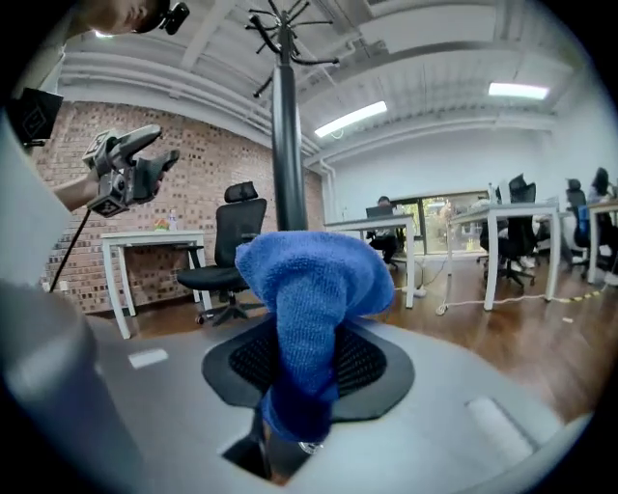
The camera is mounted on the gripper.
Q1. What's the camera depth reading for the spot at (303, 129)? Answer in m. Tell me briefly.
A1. 2.60 meters from the camera.

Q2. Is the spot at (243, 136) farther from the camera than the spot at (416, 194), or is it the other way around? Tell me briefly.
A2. That's the spot at (416, 194).

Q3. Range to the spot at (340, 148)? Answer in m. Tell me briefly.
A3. The spot at (340, 148) sits about 2.63 meters away.

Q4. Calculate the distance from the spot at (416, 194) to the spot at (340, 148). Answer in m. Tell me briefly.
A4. Roughly 1.85 meters in a straight line.

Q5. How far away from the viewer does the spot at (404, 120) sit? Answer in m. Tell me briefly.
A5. Around 2.15 meters.

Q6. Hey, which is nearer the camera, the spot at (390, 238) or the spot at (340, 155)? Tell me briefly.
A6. I'd say the spot at (390, 238).

